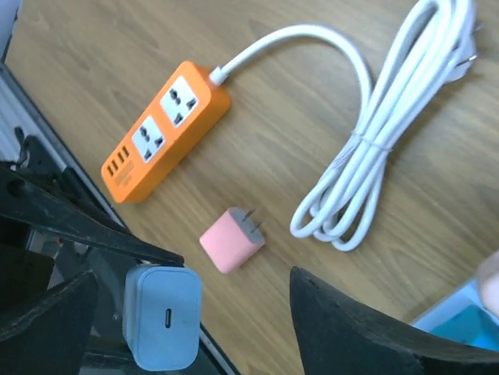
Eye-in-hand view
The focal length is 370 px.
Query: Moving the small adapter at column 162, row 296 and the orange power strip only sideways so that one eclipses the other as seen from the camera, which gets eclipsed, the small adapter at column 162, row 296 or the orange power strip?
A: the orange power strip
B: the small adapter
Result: A
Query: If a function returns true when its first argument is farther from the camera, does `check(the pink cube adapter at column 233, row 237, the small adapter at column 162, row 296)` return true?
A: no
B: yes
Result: B
